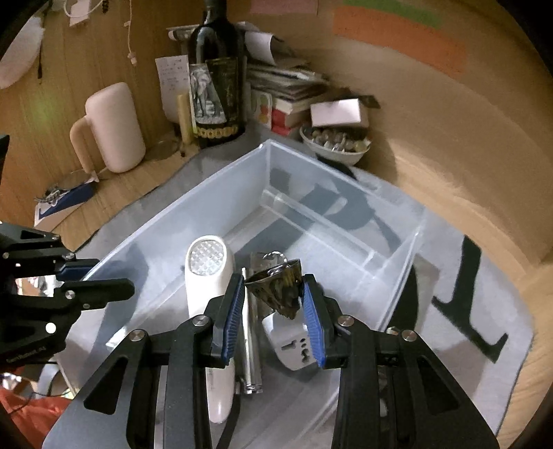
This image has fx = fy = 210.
proximity winner point 361,296 vs point 100,140	point 361,296
more distant: point 174,379 or point 388,90	point 388,90
point 182,112 or point 376,247 in front	point 376,247
measured distance point 100,140 to point 182,112	15.1 centimeters
